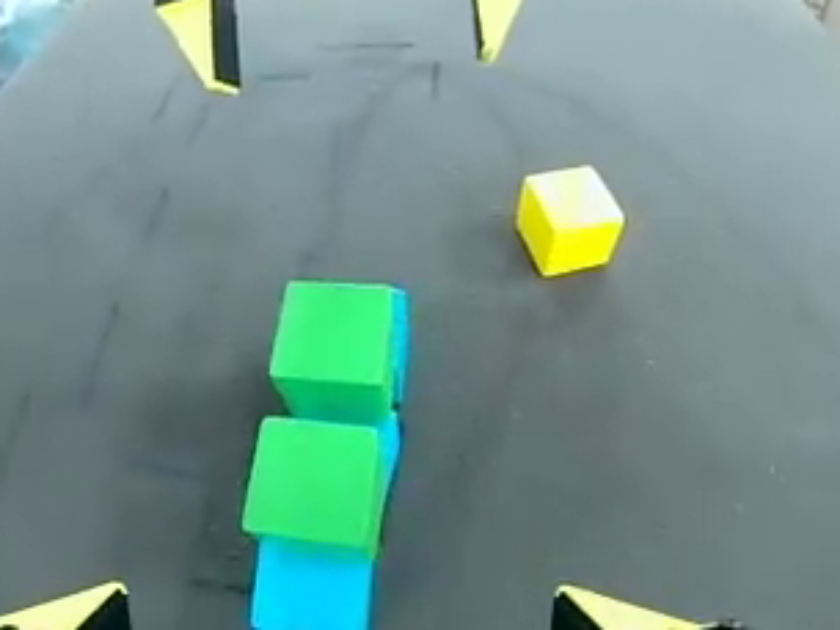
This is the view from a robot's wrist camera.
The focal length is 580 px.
Relative to the camera, the green cube near (x=320, y=480) sits at a depth of 137 millimeters.
From the image, the width of the green cube near (x=320, y=480) is estimated at 32 millimeters.
